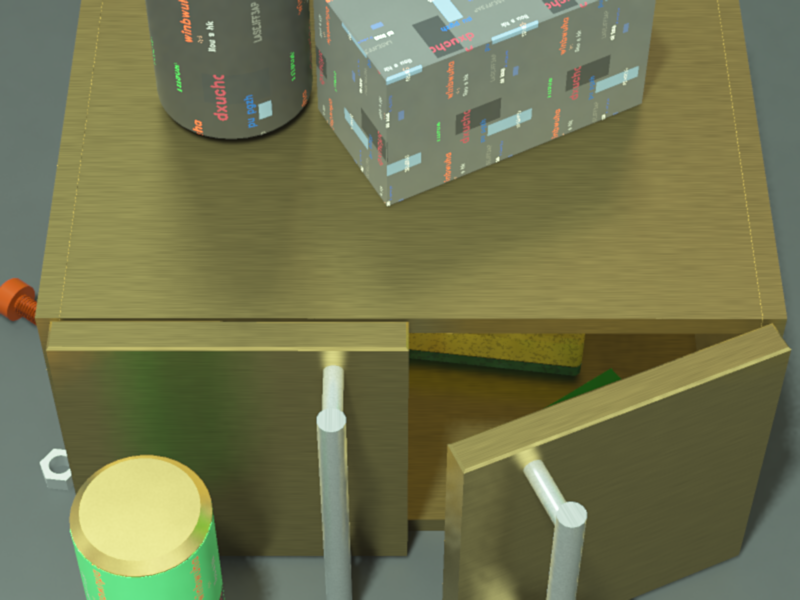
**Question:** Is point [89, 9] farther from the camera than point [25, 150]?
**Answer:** no

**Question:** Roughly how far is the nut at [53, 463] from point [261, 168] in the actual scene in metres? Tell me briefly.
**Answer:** Roughly 0.186 metres in a straight line.

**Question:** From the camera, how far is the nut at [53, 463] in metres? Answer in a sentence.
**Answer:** The camera is 0.910 metres from the nut at [53, 463].

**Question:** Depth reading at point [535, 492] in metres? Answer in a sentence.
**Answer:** Point [535, 492] sits about 0.762 metres away.

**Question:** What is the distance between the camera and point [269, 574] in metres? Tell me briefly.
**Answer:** Approximately 0.879 metres.

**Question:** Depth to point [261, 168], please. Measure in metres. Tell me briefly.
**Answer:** About 0.821 metres from the camera.

